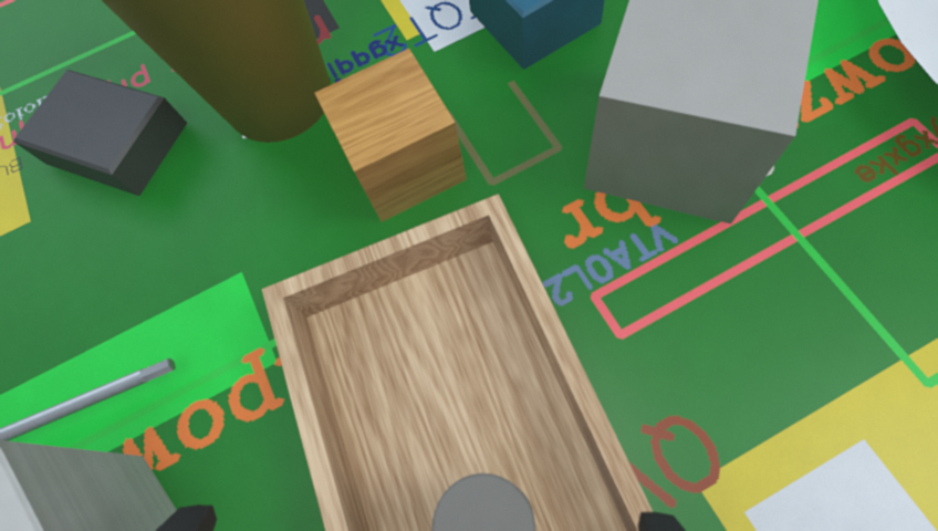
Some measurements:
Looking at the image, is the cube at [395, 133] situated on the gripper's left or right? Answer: left
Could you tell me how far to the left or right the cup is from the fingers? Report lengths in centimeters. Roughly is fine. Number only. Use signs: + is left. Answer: 7
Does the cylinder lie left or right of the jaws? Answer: right
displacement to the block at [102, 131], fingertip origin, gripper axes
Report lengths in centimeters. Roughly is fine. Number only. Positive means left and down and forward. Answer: (14, -4, 14)
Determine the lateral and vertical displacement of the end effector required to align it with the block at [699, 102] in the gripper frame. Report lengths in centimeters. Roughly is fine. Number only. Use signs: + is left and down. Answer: (-7, -7)
